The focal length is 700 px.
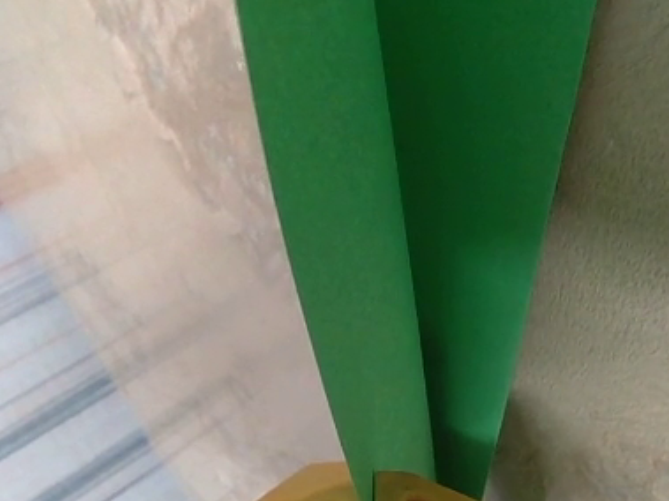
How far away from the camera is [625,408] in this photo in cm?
12.4

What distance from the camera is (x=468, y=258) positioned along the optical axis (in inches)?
4.45

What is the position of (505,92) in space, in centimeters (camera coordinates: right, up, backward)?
(2.5, 2.3, -10.0)

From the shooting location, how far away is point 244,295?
0.845 ft

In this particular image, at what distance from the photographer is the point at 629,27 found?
0.089 m

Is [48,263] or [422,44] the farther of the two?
[48,263]

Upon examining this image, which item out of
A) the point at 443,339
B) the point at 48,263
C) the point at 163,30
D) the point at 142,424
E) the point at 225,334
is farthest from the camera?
the point at 142,424

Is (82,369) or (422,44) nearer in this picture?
(422,44)

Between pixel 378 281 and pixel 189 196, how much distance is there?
0.177 metres

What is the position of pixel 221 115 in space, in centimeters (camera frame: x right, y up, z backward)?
(-3.2, 3.8, -19.9)

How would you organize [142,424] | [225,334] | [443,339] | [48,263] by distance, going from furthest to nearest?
1. [142,424]
2. [48,263]
3. [225,334]
4. [443,339]

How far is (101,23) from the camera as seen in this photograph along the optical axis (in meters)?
0.237

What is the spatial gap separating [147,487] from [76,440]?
0.088 metres

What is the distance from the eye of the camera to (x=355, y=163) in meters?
0.079

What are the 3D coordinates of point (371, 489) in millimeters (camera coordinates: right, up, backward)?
(4, -28, -81)

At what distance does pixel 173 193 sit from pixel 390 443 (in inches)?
7.49

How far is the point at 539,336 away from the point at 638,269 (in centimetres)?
3.2

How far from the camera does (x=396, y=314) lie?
0.301 ft

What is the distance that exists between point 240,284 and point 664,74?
188 millimetres

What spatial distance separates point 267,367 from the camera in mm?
280

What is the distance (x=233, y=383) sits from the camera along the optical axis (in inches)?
13.11

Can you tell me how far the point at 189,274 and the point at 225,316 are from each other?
2.5cm
